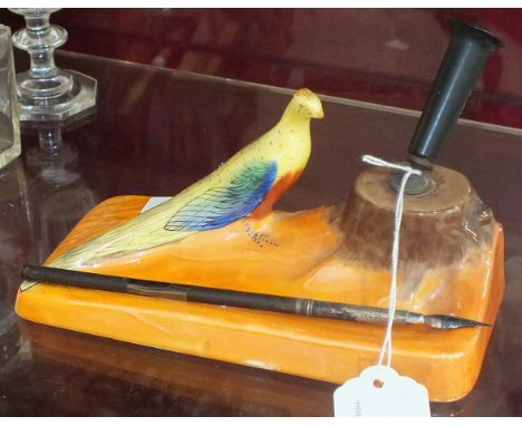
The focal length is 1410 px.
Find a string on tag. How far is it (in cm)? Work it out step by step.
Pixel: (394, 249)
Opposite edges: (389, 365), (394, 164)
Size in pixels = sqrt((394 - 389)^2 + (365 - 164)^2) = 201 px
Real size ≈ 6.8 cm
Distance from the camera = focal length * real size / size in pixels = 1410 * 6.8 / 201 = 47.7 cm
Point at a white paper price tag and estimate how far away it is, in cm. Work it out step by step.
Pixel: (382, 395)
Opposite edges: (334, 394), (427, 395)
Size in pixels = sqrt((427 - 334)^2 + (395 - 394)^2) = 93 px
Real size ≈ 3.1 cm
Distance from the camera = focal length * real size / size in pixels = 1410 * 3.1 / 93 = 47.0 cm
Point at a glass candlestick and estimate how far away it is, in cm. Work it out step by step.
Pixel: (46, 76)
Opposite edges: (29, 9), (63, 119)
Size in pixels = sqrt((63 - 29)^2 + (119 - 9)^2) = 115 px
Real size ≈ 5.6 cm
Distance from the camera = focal length * real size / size in pixels = 1410 * 5.6 / 115 = 68.7 cm
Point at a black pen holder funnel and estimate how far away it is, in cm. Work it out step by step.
Pixel: (451, 89)
Opposite edges: (417, 165), (479, 28)
Size in pixels = sqrt((479 - 417)^2 + (165 - 28)^2) = 150 px
Real size ≈ 5.1 cm
Distance from the camera = focal length * real size / size in pixels = 1410 * 5.1 / 150 = 47.9 cm
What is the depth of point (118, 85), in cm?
71.1
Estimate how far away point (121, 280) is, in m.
0.497
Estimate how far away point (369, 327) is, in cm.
48.1
